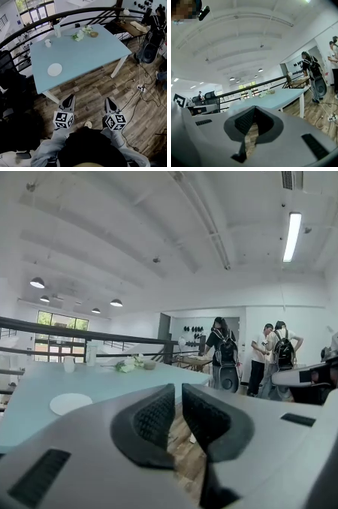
pixel (165,238) distance from viewpoint	221 centimeters
pixel (143,326) depth value	509 centimeters
pixel (84,248) distance from lens	253 centimeters
pixel (83,306) depth (from camera)	545 centimeters
